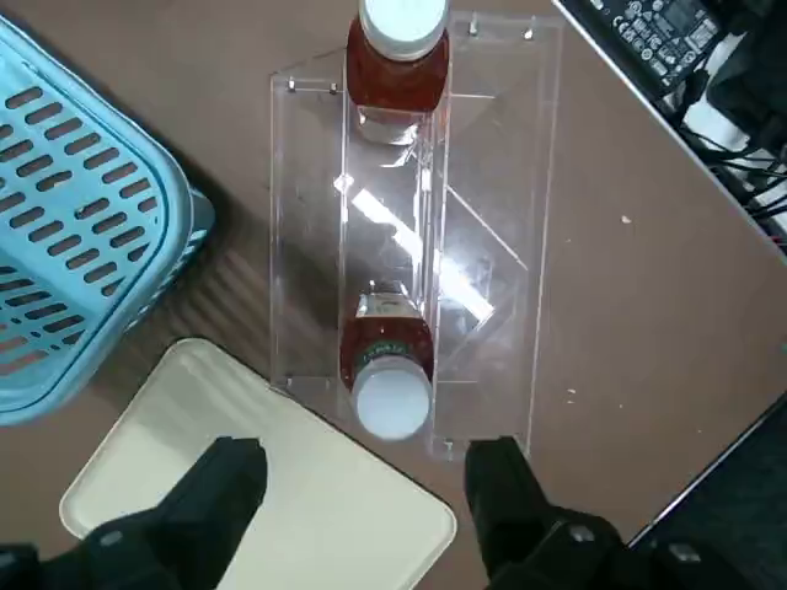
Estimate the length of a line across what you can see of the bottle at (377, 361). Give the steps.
Actual size ≈ 6.0 cm
Endpoints: (340, 361), (433, 361)
Size in the image = 433 − 340 = 93 px
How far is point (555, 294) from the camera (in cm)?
52.3
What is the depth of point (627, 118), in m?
0.50
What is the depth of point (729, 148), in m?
0.51
